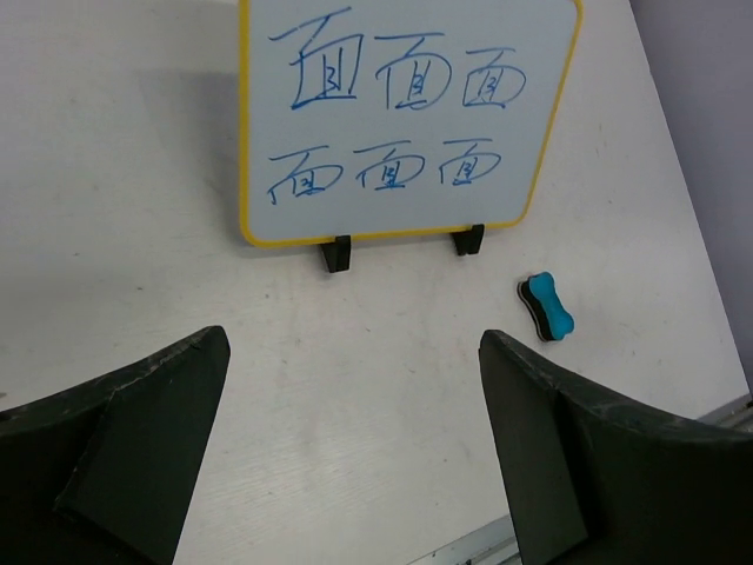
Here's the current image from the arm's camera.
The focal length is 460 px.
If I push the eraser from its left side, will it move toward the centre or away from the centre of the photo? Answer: Away from the centre
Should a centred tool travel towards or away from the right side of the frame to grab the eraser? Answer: Towards
